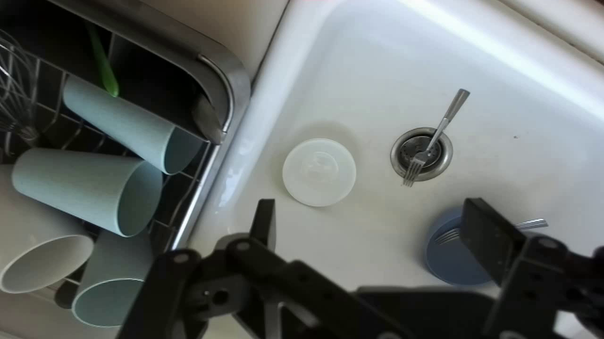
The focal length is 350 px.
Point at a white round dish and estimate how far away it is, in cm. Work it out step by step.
Location: (319, 172)
Endpoints: (281, 172), (356, 172)
Size in the image = 356 - 281 = 75 px
Real size ~ 13.9 cm
Distance from the camera = focal length * real size / size in the image = 350 * 13.9 / 75 = 64.9 cm
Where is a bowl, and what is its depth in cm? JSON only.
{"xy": [455, 259], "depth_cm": 70.1}
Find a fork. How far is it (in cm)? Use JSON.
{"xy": [436, 136], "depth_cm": 64.0}
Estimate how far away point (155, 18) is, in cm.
34.0
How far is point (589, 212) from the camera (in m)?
0.677
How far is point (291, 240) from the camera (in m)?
0.727
